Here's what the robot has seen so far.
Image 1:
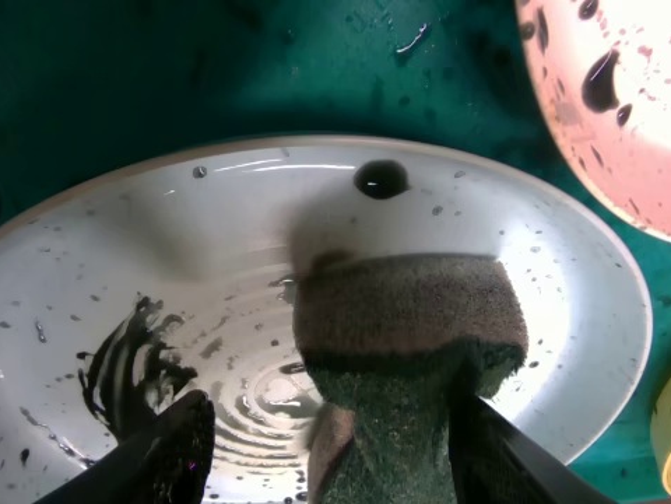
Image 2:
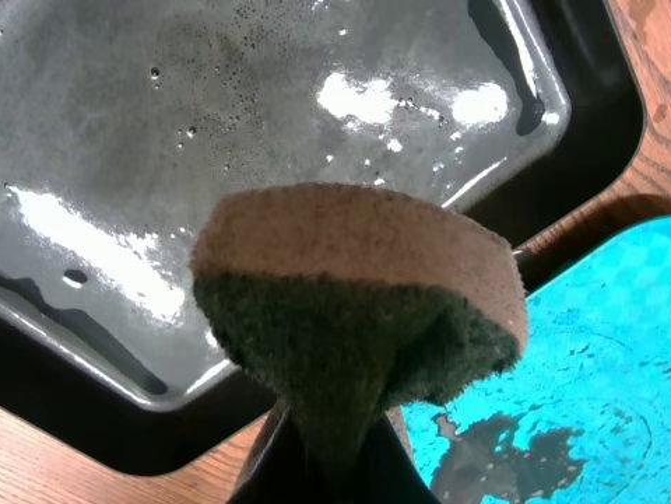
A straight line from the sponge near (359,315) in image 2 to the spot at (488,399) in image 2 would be 24.5 centimetres long.
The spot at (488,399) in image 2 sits 27.5 centimetres from the camera.
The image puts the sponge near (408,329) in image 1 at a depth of 9.0 centimetres.
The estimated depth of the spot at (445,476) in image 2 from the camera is 30.6 centimetres.
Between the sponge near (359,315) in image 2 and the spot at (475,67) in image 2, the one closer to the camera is the sponge near (359,315) in image 2.
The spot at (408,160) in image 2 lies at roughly 19.3 centimetres from the camera.
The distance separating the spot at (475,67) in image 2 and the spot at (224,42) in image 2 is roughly 9.6 centimetres.
